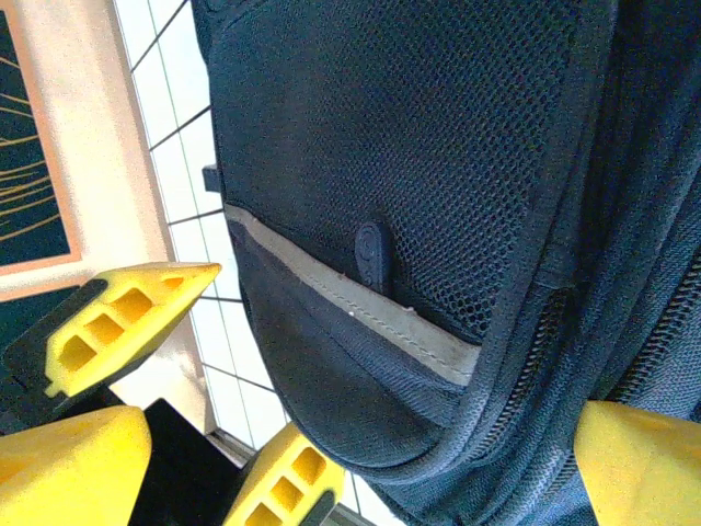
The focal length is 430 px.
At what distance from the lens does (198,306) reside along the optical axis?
1.873 ft

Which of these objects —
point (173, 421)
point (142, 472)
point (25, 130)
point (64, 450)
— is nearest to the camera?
point (64, 450)

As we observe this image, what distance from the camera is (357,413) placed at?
134 mm

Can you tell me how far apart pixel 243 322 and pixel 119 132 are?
1.157 ft

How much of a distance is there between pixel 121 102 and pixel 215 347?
0.373m

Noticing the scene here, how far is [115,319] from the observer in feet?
0.505

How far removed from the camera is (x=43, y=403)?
5.68 inches

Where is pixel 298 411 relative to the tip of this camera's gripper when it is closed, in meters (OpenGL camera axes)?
(-0.020, -0.017, -0.060)

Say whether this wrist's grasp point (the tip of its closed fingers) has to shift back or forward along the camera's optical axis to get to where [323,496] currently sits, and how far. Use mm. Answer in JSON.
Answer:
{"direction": "forward", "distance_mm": 63}

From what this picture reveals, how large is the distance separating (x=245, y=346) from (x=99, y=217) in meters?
0.296

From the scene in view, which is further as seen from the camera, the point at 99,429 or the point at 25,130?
the point at 25,130

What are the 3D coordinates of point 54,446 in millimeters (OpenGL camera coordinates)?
(-50, -30, -72)

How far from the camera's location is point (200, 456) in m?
0.189

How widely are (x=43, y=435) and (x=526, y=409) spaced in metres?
0.096

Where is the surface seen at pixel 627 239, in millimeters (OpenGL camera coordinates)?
(52, 5, -81)

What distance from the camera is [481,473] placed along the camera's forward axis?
109mm

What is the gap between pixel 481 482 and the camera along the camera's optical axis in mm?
110

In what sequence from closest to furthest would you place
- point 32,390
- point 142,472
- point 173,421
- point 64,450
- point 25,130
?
point 64,450
point 142,472
point 32,390
point 173,421
point 25,130

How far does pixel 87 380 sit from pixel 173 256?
19.03 inches

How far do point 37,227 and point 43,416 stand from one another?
0.514m

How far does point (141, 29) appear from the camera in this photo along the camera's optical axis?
19.64 inches

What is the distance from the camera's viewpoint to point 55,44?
22.14 inches

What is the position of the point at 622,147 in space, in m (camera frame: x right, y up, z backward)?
(0.051, 0.022, -0.080)

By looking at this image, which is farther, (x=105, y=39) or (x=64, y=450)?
(x=105, y=39)

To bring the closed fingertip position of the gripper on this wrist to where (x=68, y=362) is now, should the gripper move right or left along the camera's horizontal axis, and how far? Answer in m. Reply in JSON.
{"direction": "left", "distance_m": 0.100}

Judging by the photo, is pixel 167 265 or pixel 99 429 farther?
pixel 167 265

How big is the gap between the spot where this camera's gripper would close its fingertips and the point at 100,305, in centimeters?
11.0
